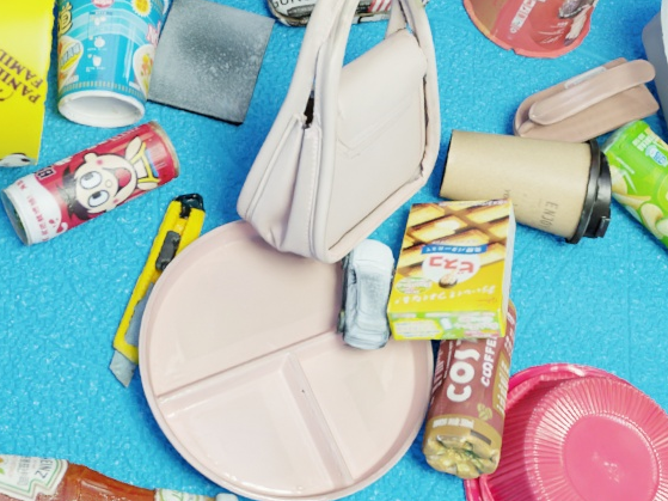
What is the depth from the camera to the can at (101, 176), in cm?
87.9
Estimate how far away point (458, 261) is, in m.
0.857
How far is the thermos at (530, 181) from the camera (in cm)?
95.1
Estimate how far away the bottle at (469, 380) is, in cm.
85.7
